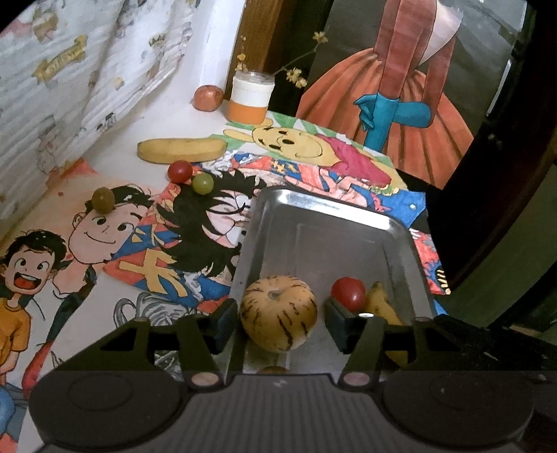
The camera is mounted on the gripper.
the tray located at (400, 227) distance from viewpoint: 0.326 metres
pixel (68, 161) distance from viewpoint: 0.211 metres
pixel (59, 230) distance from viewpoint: 0.193 metres
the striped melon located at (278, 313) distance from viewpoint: 0.155 metres
